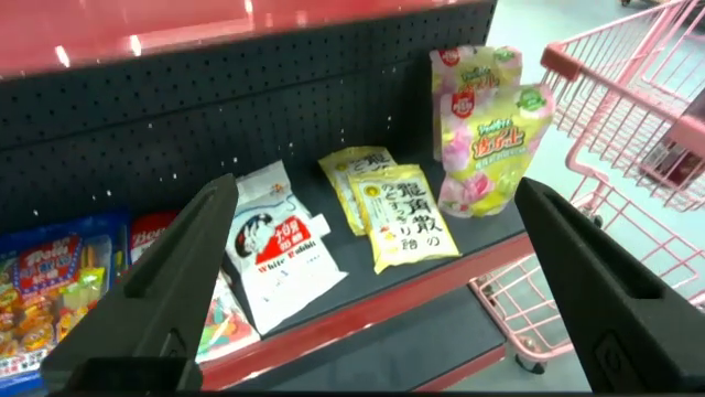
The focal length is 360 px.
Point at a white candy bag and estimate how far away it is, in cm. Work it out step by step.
Position in the image: (275, 248)
Endpoints: (235, 265), (315, 223)
Span in the image = √((315 - 235)² + (265 - 223)²) = 90 px
Physical span ≈ 12.5 cm
Distance = focal length × physical span / span in the image = 360 × 12.5 / 90 = 50.0 cm
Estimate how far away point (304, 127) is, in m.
0.608
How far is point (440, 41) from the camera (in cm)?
60.2
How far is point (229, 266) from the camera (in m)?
0.494
